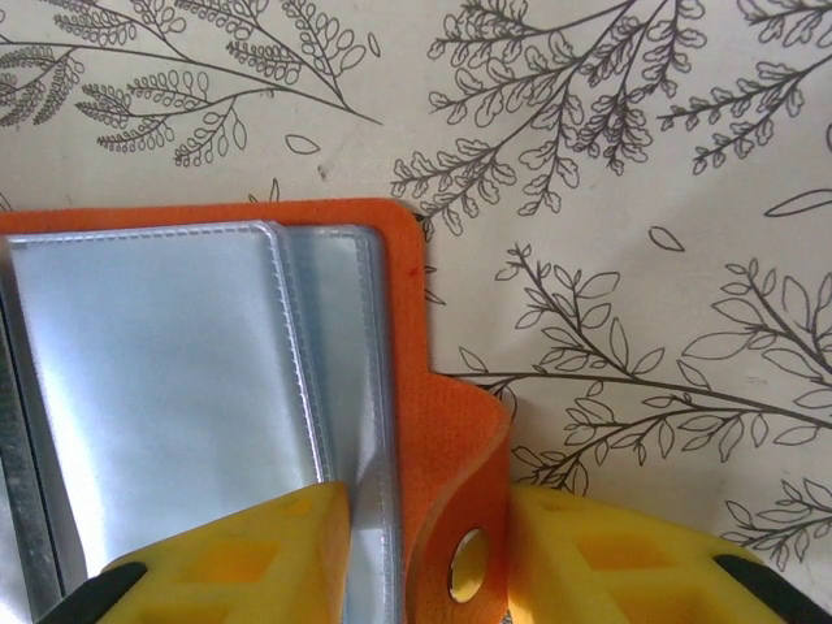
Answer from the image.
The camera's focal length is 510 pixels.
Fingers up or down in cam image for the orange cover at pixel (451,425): up
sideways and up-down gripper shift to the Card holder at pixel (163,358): left 2 inches and up 1 inch
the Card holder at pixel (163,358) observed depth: 4 inches
